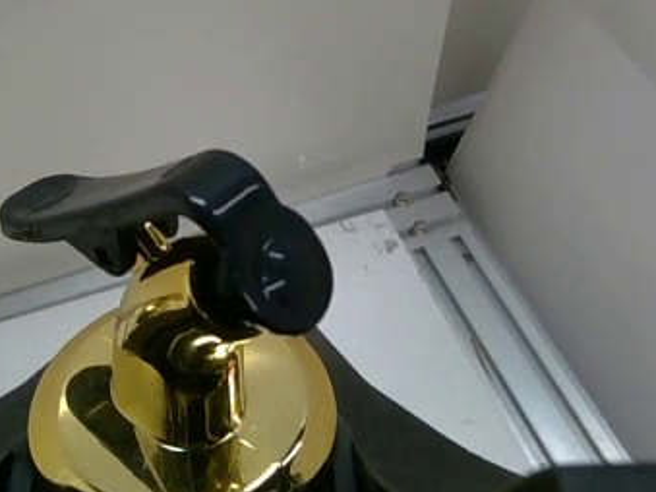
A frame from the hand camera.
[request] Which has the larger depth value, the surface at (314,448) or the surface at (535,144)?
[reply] the surface at (535,144)
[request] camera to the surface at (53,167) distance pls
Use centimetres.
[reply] 46.1 centimetres
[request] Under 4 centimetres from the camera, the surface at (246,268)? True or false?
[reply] false
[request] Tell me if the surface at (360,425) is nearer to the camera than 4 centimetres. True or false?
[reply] false
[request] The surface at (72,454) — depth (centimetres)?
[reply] 8.4 centimetres
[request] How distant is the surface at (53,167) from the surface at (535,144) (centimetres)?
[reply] 32.8 centimetres
